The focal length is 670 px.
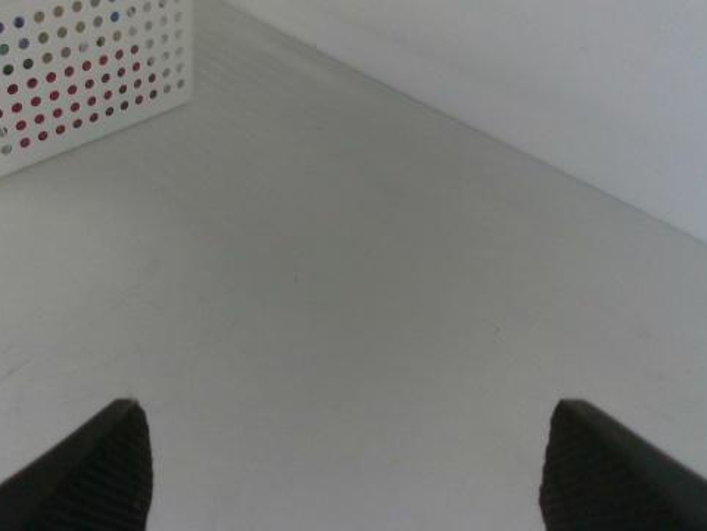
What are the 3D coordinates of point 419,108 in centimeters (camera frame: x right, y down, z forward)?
(6.6, -15.8, 67.8)

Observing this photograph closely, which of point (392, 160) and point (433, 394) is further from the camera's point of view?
point (392, 160)

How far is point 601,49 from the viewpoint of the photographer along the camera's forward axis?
1.813 feet

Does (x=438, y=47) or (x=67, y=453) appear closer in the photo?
(x=67, y=453)

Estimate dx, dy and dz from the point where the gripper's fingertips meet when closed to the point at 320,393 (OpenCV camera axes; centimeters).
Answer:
(-2.1, 4.9, 29.9)

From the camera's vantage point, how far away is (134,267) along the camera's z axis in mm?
478

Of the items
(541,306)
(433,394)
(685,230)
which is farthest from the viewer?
(685,230)

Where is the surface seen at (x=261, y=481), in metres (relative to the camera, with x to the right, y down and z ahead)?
(-0.051, 0.121, 0.371)

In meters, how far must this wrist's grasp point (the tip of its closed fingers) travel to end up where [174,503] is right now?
0.273

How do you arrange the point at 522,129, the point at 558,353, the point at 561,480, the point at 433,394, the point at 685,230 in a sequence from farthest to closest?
the point at 522,129
the point at 685,230
the point at 558,353
the point at 433,394
the point at 561,480

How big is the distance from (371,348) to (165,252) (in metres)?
0.171

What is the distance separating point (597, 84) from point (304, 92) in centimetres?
27.8

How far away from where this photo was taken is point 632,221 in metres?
0.576

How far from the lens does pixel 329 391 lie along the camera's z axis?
1.376 feet

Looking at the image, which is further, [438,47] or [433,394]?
[438,47]

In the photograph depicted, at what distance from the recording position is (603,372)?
45.4cm

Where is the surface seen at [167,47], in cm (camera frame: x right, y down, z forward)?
(-16.9, -19.7, 59.7)

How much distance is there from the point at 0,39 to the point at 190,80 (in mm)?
196

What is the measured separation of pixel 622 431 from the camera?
10.5 centimetres

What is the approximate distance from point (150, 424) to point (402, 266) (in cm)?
21.9

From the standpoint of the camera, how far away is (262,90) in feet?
2.215

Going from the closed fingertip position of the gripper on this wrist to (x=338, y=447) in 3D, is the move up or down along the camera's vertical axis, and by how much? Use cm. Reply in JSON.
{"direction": "down", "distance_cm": 7.5}

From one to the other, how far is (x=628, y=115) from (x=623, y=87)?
0.078 ft

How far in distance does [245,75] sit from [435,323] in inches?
14.44

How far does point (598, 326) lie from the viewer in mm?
485

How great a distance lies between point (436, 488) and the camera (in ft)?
1.245

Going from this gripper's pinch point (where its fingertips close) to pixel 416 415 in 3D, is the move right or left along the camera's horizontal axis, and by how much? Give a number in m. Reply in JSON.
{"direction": "right", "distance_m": 0.038}
